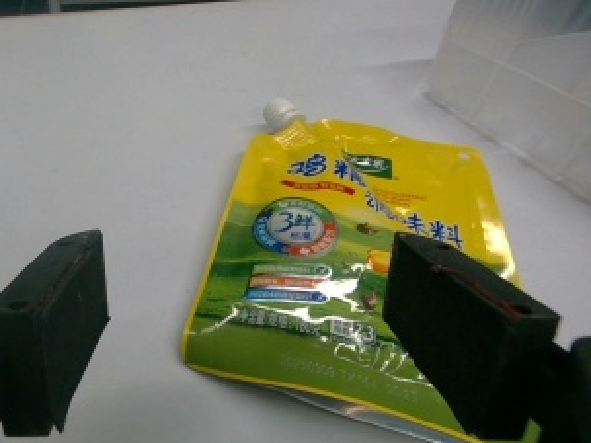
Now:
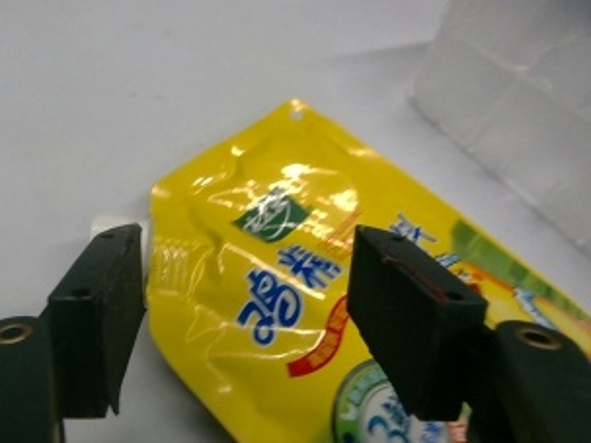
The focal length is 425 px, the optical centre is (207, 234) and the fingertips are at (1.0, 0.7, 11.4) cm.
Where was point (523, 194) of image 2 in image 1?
[514, 150]
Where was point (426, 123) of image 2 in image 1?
[438, 108]
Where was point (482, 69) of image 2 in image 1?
[474, 62]
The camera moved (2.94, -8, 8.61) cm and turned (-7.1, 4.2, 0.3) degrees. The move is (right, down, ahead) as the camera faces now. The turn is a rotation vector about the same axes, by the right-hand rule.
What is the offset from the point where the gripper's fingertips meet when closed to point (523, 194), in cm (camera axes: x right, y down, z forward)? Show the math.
Match in image 1: (514, 150)
Lens distortion: small
Without the rotation = (514, 150) rotated by (7.1, -4.2, -0.3) degrees = (477, 98)
Disparity in y = 98 - 194 = -96 px
Pixels from centre = 98 - 234 = -136 px
Depth = (focal length * move down - pixels from centre * move ahead) / disparity = (425 * (-8) - (-136) * 8.61) / (-96) = (-3400 - (-1170.96)) / (-96) = -2229.04 / (-96) = 23.2 cm
Right of the camera ~ 17.5 cm
Down from the camera ~ -2.2 cm
From the fingertips = (right, down, depth) - fingertips = (17.5, -2.2, 23.2) - (1.0, 0.7, 11.4) = (16.5, -2.9, 11.8) cm
Between the fingers? no
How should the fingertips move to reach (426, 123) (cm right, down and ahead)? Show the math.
Match in image 1: (438, 108)
Lens distortion: small
Without the rotation = (438, 108) rotated by (7.1, -4.2, -0.3) degrees = (408, 53)
Disparity in y = 53 - 123 = -70 px
Pixels from centre = 53 - 234 = -181 px
Depth = (focal length * move down - pixels from centre * move ahead) / disparity = (425 * (-8) - (-181) * 8.61) / (-70) = (-3400 - (-1558.41)) / (-70) = -1841.59 / (-70) = 26.3 cm
Right of the camera ~ 13.7 cm
Down from the camera ~ -6.9 cm
From the fingertips = (right, down, depth) - fingertips = (13.7, -6.9, 26.3) - (1.0, 0.7, 11.4) = (12.7, -7.6, 14.9) cm
Between the fingers? no
